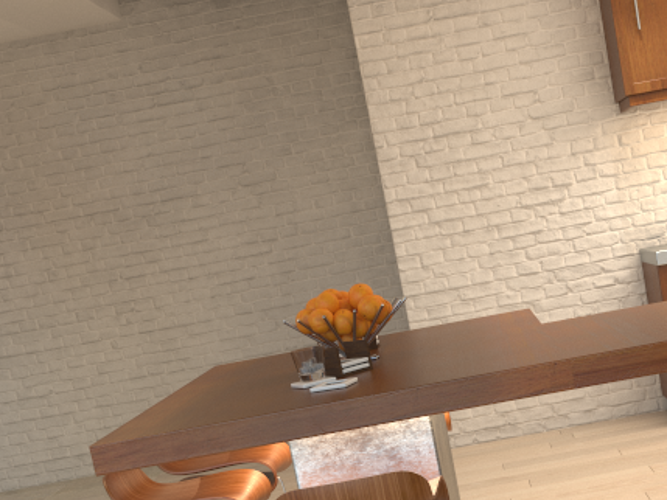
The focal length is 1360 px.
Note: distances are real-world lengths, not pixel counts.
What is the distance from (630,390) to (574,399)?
12.6 inches

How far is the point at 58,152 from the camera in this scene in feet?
30.5

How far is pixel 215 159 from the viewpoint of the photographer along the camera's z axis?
9.21 m

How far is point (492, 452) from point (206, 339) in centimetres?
270

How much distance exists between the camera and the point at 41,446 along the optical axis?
30.7 feet

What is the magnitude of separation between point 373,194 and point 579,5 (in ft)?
7.19

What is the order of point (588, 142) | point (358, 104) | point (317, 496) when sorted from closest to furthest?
point (317, 496), point (588, 142), point (358, 104)

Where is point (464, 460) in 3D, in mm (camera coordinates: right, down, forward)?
(689, 1114, 7135)

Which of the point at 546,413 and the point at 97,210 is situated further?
the point at 97,210

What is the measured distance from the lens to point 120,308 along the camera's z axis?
30.5 feet

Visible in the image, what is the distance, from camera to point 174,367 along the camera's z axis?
9272mm

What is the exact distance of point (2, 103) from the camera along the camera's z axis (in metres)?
9.32

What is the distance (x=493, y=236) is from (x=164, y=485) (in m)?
3.92

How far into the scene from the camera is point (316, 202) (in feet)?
30.0

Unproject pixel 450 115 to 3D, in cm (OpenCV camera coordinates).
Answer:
(64, -71, 753)

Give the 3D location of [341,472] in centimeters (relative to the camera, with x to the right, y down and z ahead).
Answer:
(2, 57, 346)

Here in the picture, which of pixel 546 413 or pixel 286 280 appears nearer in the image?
pixel 546 413

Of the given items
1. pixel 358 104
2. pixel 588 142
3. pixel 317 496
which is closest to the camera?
pixel 317 496

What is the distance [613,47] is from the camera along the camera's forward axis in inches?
282

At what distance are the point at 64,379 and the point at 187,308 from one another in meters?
0.97

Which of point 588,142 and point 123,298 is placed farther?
point 123,298

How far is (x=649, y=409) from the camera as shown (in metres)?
7.47

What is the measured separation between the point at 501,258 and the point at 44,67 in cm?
349
